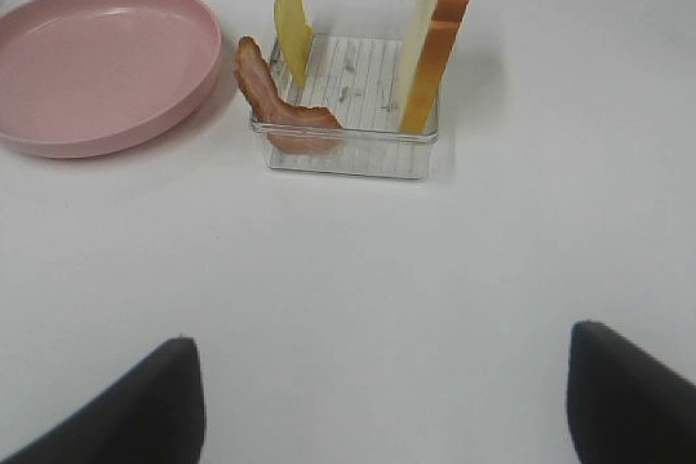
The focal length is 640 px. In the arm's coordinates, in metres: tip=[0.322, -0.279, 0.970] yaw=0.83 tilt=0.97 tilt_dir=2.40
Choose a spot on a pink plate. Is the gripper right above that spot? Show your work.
Pink plate: at (40, 140)
Spot straight below the gripper: below the picture
Offset right in the picture ≈ -0.240 m
Offset up in the picture ≈ 0.276 m
Picture right, in the arm's axes = (cos(yaw), sin(yaw)) = (cos(0.83), sin(0.83)) = (0.675, 0.738)
Picture up, in the arm's axes = (-sin(yaw), cos(yaw)) = (-0.738, 0.675)
Move = offset right · picture right + offset up · picture up = -0.240 · (0.675, 0.738) + 0.276 · (-0.738, 0.675) = (-0.366, 0.009) m
Goal = tip + move = (0.322, -0.279) + (-0.366, 0.009) = (-0.044, -0.270) m
Distance to move = √((-0.366)² + 0.009²) = 0.366 m
Lined up (within 0.02 m)? 0.366 ≥ 0.02, so no
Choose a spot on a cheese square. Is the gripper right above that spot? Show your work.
Cheese square: at (293, 30)
Spot straight below the gripper: below the picture
Offset right in the picture ≈ -0.057 m
Offset up in the picture ≈ 0.376 m
Picture right, in the arm's axes = (cos(yaw), sin(yaw)) = (cos(0.83), sin(0.83)) = (0.675, 0.738)
Picture up, in the arm's axes = (-sin(yaw), cos(yaw)) = (-0.738, 0.675)
Move = offset right · picture right + offset up · picture up = -0.057 · (0.675, 0.738) + 0.376 · (-0.738, 0.675) = (-0.316, 0.212) m
Goal = tip + move = (0.322, -0.279) + (-0.316, 0.212) = (0.006, -0.067) m
Distance to move = √((-0.316)² + 0.212²) = 0.381 m
Lined up (within 0.02 m)? 0.381 ≥ 0.02, so no
